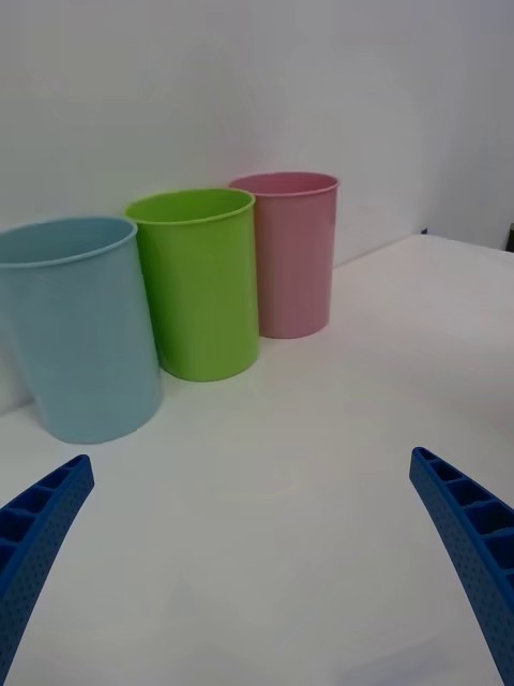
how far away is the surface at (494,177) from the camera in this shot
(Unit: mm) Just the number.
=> 1203
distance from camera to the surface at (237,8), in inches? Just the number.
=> 21.6
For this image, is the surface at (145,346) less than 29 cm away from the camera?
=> Nope.
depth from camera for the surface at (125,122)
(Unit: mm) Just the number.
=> 515
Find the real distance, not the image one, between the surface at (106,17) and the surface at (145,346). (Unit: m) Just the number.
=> 0.367
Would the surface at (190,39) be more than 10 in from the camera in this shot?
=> Yep.
